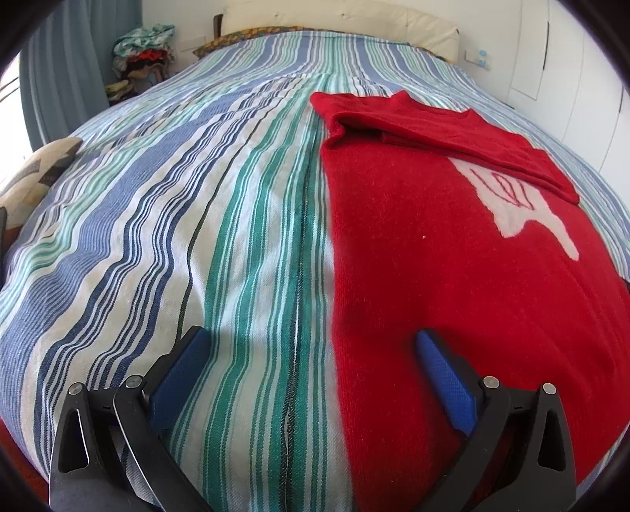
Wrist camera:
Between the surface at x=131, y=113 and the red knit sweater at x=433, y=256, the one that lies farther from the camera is the surface at x=131, y=113.
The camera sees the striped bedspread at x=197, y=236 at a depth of 121 mm.
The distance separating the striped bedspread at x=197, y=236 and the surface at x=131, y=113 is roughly 576 mm.
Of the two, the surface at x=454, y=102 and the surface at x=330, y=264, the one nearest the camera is the surface at x=330, y=264.
